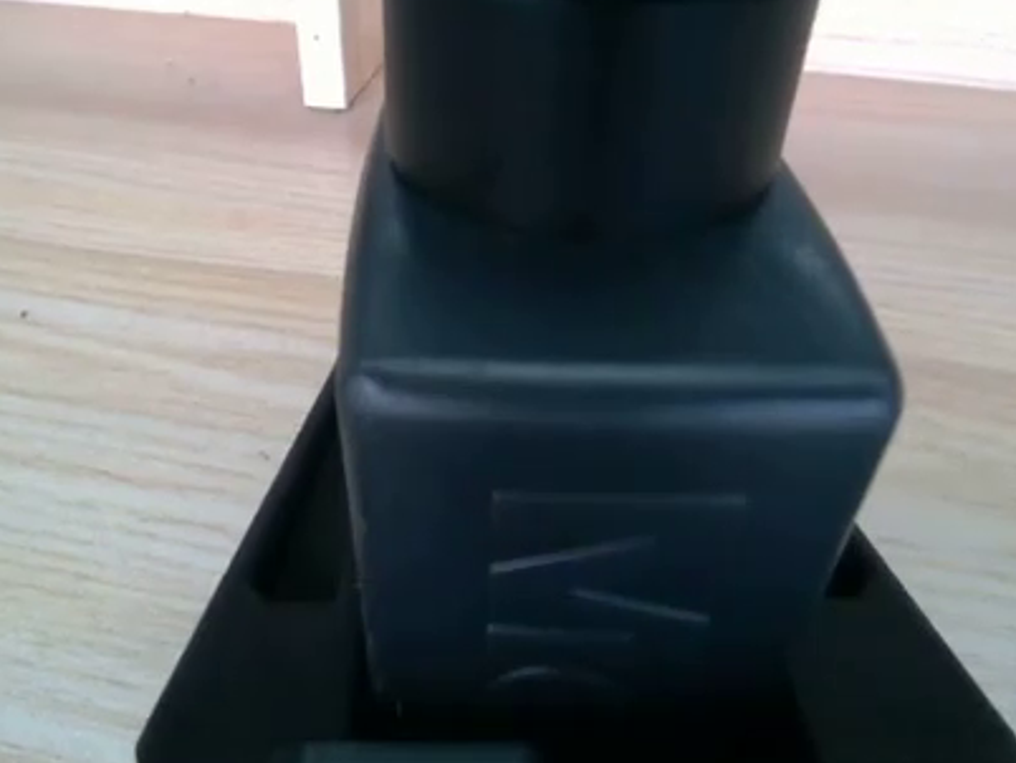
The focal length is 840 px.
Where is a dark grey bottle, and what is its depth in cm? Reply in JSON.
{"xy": [620, 375], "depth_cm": 5.5}
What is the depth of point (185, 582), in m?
0.160
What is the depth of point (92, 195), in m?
0.285
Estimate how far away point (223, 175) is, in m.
0.295
